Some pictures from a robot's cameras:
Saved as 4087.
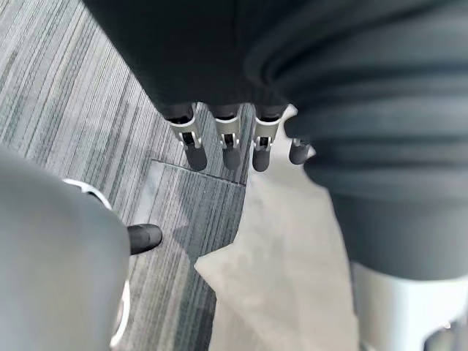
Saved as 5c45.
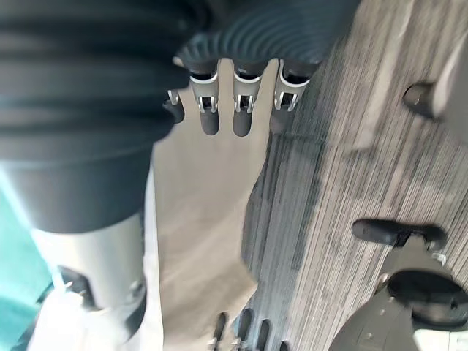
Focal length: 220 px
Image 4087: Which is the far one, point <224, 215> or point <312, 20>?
point <224, 215>
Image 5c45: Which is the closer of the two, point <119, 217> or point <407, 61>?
point <119, 217>
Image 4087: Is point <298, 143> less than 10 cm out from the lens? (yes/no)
no
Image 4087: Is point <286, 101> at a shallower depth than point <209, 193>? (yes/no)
yes
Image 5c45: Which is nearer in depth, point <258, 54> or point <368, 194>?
point <258, 54>
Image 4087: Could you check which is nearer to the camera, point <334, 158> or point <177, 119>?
point <334, 158>
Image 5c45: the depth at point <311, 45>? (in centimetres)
6.9 cm
